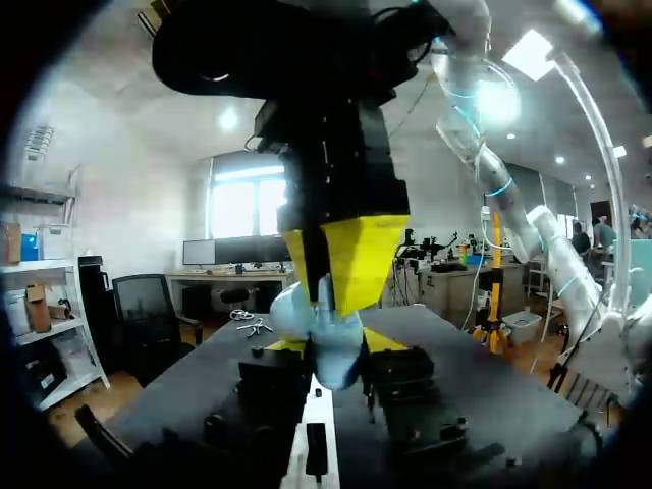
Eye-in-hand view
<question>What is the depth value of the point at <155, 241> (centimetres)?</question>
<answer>Close to 195.4 cm.</answer>
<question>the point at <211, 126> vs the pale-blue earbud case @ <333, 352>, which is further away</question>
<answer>That's the point at <211, 126>.</answer>
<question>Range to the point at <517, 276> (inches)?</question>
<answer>The point at <517, 276> sits about 57.0 in away.</answer>
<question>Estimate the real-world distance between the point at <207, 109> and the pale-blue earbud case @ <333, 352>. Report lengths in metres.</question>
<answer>About 2.698 m apart.</answer>
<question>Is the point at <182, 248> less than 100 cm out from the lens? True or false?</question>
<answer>False.</answer>
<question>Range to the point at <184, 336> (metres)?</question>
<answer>I'd say 1.815 m.</answer>
